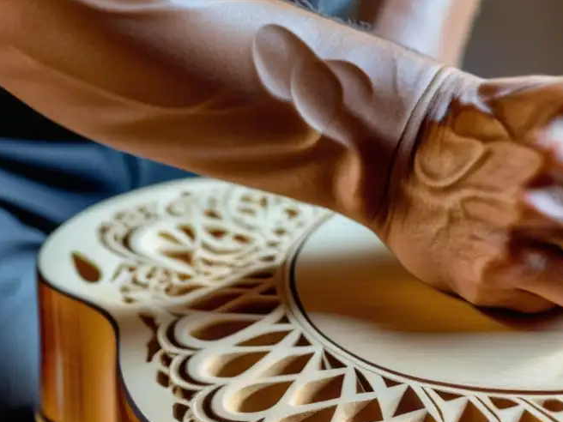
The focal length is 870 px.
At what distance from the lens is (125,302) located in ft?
1.87

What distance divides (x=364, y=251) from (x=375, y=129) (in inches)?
5.3

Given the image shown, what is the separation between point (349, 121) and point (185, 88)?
0.10 meters

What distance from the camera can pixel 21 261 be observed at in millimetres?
784

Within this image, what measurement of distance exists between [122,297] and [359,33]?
9.0 inches

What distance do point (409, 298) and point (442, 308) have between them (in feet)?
0.08

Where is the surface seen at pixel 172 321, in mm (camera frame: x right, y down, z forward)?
(-66, 67, 539)

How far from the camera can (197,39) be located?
0.50 meters

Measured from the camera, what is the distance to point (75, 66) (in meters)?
0.52

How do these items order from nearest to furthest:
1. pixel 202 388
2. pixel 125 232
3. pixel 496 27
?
pixel 202 388, pixel 125 232, pixel 496 27

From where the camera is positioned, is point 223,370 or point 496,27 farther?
point 496,27

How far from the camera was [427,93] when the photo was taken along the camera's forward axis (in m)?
0.51

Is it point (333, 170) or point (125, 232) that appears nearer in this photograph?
point (333, 170)

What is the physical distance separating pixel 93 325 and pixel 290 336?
0.14 metres

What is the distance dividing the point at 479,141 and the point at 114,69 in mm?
213

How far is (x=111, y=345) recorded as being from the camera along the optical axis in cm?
53

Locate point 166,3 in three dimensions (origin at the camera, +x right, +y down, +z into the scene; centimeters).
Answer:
(-6, -12, 50)

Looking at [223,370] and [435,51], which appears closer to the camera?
[223,370]

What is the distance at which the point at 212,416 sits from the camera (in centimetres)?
44

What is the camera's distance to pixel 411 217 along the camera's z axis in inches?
20.5

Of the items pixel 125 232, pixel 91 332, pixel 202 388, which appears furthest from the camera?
pixel 125 232

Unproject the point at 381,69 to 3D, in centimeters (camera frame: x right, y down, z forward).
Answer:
(6, -8, 51)

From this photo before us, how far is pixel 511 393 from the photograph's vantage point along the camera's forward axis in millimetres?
429
